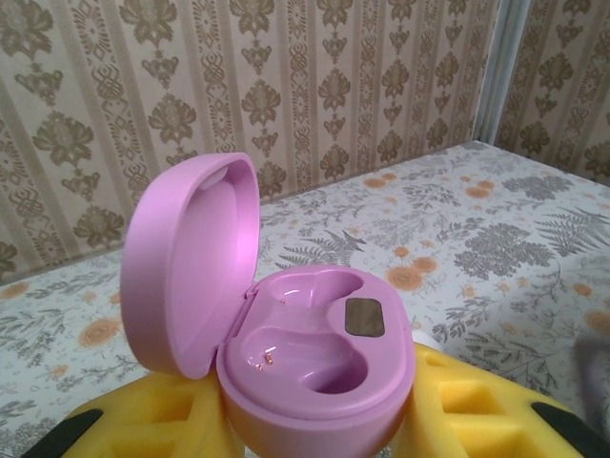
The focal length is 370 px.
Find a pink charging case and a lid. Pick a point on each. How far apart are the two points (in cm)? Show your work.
Pink charging case: pixel (310, 343), depth ≈ 7.8 cm
Lid: pixel (192, 240), depth ≈ 8.0 cm
Gap in the image plane ≈ 3.3 cm
Depth gap = 8.0 - 7.8 = 0.2 cm
Distance = √(gap in the image plane² + depth gap²) = √(3.3² + 0.2²) = 3.3 cm
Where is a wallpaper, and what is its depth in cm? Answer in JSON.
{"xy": [556, 114], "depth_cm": 76.0}
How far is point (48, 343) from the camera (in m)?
0.403
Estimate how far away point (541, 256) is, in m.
0.503
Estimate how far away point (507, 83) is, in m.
0.822
